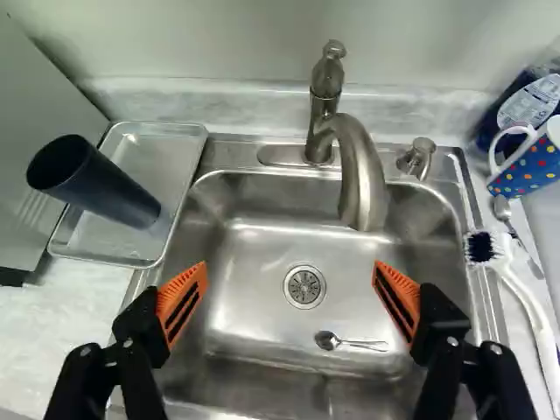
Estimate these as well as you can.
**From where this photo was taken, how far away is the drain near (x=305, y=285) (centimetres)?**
56.9 cm

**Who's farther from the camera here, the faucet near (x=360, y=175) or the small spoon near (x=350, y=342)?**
The small spoon

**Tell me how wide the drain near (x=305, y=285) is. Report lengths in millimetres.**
113 mm

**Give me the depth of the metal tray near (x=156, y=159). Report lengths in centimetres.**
47.4 cm

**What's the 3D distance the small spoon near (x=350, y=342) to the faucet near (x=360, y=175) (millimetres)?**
455 mm

